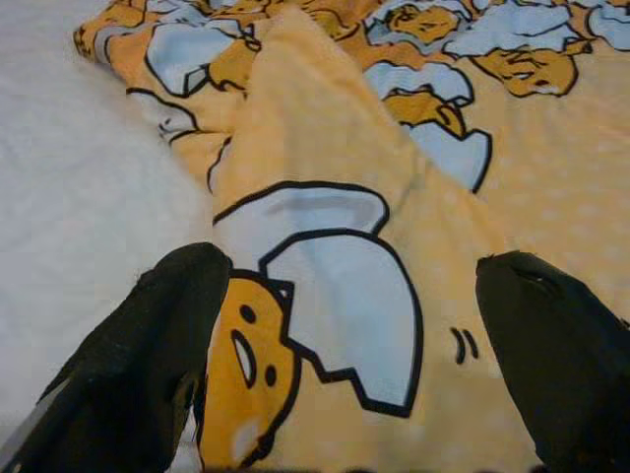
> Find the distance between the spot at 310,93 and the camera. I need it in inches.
Around 13.6 in.
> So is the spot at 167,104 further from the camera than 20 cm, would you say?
Yes.
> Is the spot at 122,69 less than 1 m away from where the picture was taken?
Yes.
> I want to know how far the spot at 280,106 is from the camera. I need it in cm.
Around 32.4 cm.
